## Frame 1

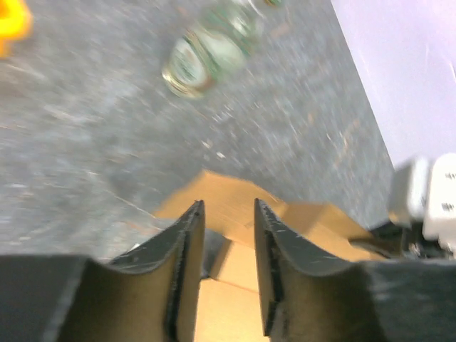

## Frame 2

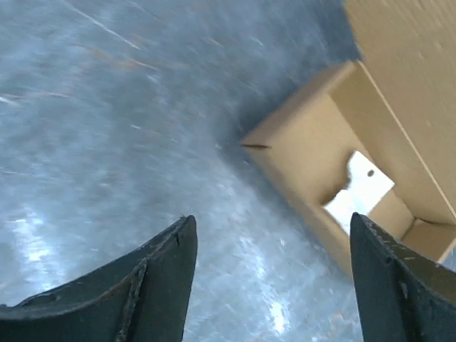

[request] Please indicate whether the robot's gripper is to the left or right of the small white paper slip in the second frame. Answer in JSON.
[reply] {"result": "left"}
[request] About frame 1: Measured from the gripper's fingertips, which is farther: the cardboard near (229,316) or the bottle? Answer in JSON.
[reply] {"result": "cardboard"}
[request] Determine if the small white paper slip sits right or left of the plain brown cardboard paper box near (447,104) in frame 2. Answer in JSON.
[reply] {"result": "left"}
